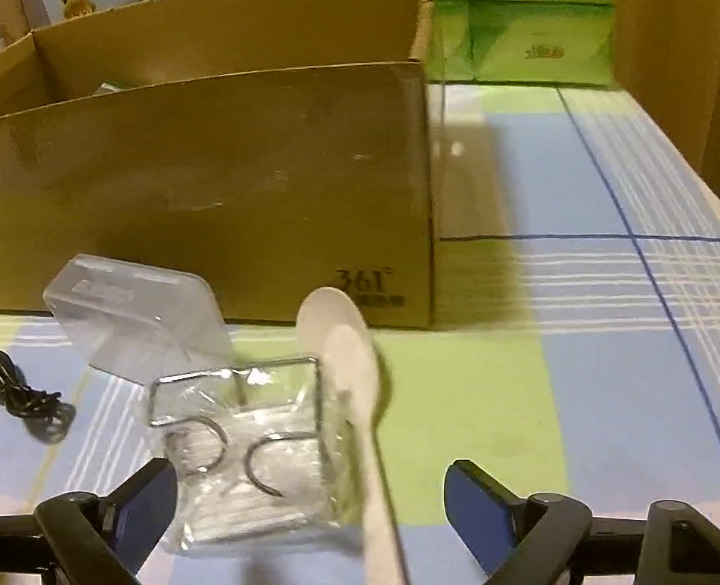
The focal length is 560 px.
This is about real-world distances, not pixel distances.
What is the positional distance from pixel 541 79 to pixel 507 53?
4.0 centimetres

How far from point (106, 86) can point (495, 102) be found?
12.78 inches

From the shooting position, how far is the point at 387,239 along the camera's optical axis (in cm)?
23.4

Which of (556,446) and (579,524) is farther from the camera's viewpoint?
(556,446)

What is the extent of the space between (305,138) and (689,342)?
205 millimetres

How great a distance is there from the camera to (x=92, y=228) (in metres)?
0.250

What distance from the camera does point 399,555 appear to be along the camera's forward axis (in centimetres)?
18.2

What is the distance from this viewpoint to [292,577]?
0.179m

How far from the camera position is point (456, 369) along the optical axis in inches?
9.78

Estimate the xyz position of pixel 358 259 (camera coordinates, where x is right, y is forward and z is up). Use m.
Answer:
(-0.001, 0.244, 0.014)

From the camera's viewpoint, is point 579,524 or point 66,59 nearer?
point 579,524

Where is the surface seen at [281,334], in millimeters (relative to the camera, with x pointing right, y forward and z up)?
(-38, 274, -21)

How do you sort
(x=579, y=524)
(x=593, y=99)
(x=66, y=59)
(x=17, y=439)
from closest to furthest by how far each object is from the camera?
(x=579, y=524)
(x=17, y=439)
(x=66, y=59)
(x=593, y=99)

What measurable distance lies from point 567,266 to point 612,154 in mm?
149

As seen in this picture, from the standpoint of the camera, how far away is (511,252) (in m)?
0.308

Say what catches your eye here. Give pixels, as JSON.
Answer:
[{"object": "clear bag", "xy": [263, 475]}]

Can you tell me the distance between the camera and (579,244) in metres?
0.308

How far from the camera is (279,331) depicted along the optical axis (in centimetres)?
27.5
